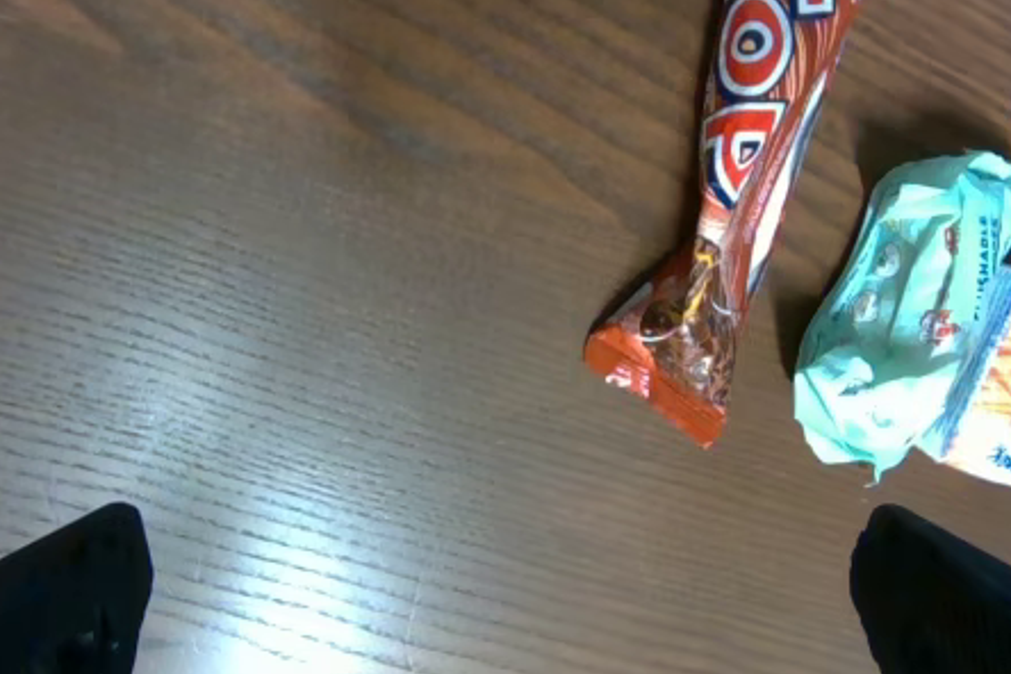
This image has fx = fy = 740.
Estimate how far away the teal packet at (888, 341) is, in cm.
24.7
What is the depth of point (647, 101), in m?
0.24
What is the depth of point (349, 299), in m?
0.24
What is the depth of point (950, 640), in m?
0.07
